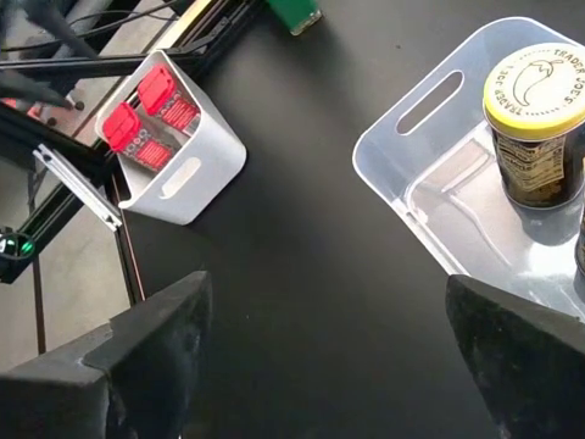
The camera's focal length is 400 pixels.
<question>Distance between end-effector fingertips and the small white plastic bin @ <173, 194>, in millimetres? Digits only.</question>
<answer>326</answer>
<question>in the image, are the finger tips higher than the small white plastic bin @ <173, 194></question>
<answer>no</answer>
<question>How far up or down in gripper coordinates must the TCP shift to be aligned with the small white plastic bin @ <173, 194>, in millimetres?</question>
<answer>down: 59</answer>
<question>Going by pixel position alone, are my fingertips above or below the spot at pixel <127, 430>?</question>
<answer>above</answer>
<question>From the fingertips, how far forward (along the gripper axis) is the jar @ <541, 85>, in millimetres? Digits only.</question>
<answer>102</answer>
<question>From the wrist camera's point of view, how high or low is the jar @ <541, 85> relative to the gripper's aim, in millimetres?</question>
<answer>up: 51</answer>
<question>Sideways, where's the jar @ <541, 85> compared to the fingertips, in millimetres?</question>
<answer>right: 107</answer>
